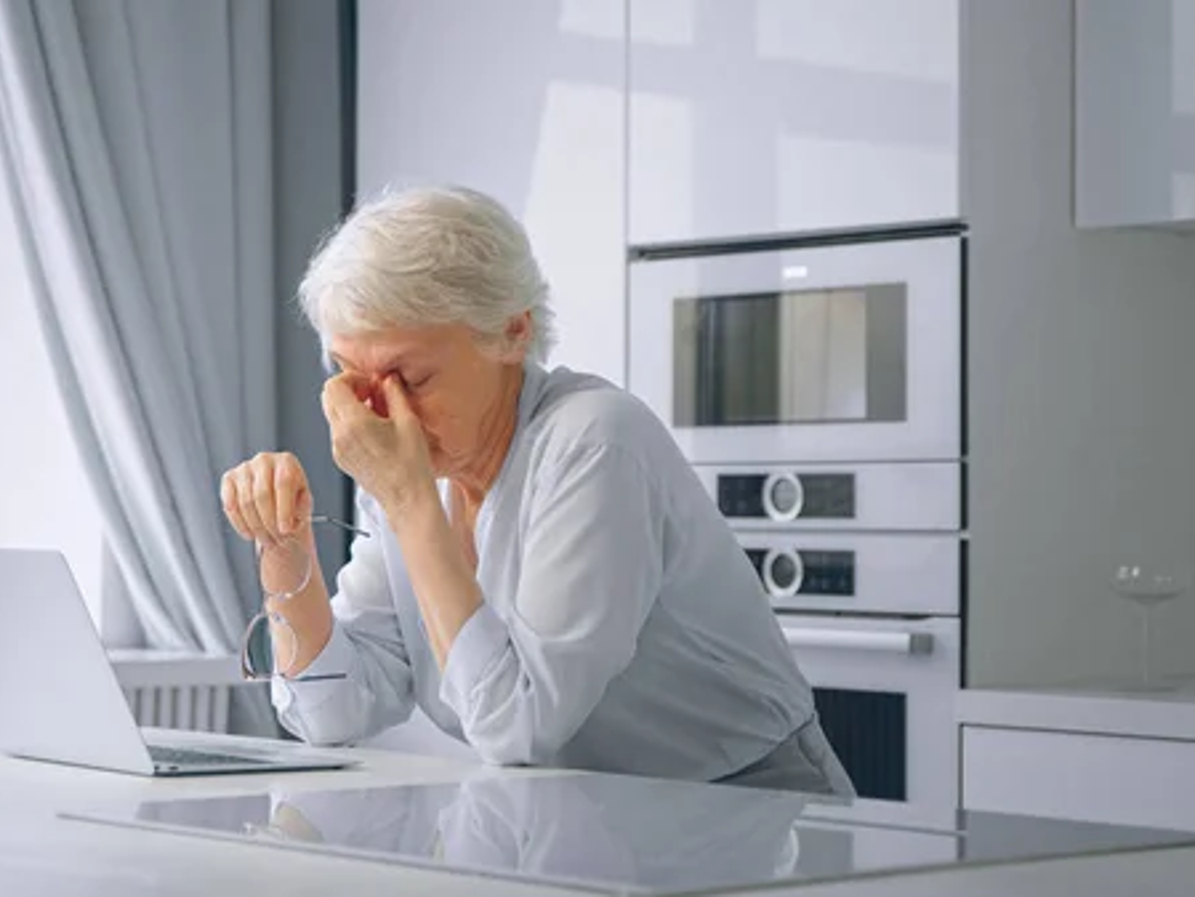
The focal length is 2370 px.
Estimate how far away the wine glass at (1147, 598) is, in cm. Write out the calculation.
Edges: (1161, 569), (1141, 689)
Actual span: about 17.2 cm
Apparent span = sqrt((1161 - 1141)^2 + (689 - 569)^2) = 122 px
Distance from the camera = focal length * actual span / apparent span = 2370 * 17.2 / 122 = 334.1 cm
